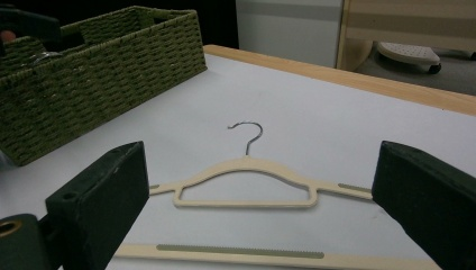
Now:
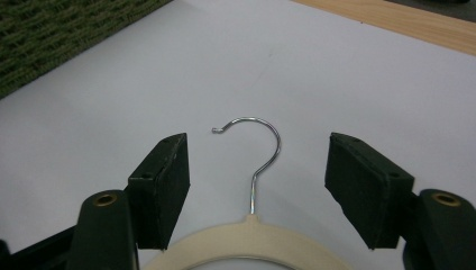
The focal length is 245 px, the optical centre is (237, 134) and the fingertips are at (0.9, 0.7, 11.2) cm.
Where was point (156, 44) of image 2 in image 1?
[195, 92]
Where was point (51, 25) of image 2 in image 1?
[142, 82]
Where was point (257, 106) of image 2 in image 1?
[252, 117]
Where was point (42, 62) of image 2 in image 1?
[133, 101]
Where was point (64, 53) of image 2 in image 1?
[145, 97]
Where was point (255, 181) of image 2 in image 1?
[248, 144]
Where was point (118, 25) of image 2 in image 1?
[173, 83]
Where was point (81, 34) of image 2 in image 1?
[155, 87]
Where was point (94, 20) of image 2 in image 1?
[163, 80]
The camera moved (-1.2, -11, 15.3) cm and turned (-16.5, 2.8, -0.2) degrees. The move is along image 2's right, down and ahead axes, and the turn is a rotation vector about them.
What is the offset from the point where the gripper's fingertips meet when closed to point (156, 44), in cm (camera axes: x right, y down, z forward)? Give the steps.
Match in image 1: (195, 92)
Lens distortion: small
Corrected for the turn = (195, 92) rotated by (16.5, -2.8, 0.2) degrees = (178, 12)
Parallax in y = 12 − 44 = -32 px
Pixels from centre = 12 − 134 = -122 px
Depth = (focal length × move down − pixels from centre × move ahead) / parallax = (245 × (-11) − (-122) × 15.3) / (-32) = (-2695 − (-1866.6)) / (-32) = -828.4 / (-32) = 25.9 cm
Right of the camera = (x − centre x) × depth / focal length = (156 − 237) × 25.9 / 245 = -8.6 cm
Down from the camera = (y − centre y) × depth / focal length = (44 − 134) × 25.9 / 245 = -9.5 cm
Offset = (right, down, depth) − fingertips = (-8.6, -9.5, 25.9) − (0.9, 0.7, 11.2) = (-9.5, -10.2, 14.7) cm
If I closed now, would that point be between the fingertips? no
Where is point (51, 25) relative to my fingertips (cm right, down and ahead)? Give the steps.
Match in image 1: (142, 82)
Lens distortion: small
Corrected for the turn = (142, 82) rotated by (16.5, -2.8, 0.2) degrees = (116, -2)
Parallax in x = 116 − 51 = 65 px
Pixels from centre = 116 − 237 = -121 px
Depth = (focal length × move right − pixels from centre × move ahead) / parallax = (245 × (-1.2) − (-121) × 15.3) / 65 = (-294 − (-1851.3)) / 65 = 1557.3 / 65 = 24.0 cm
Right of the camera ≈ -18.5 cm
Down from the camera ≈ -10.8 cm
Offset = (right, down, depth) − fingertips = (-18.5, -10.8, 24.0) − (0.9, 0.7, 11.2) = (-19.4, -11.5, 12.8) cm
If I closed now, would that point be between the fingertips? no
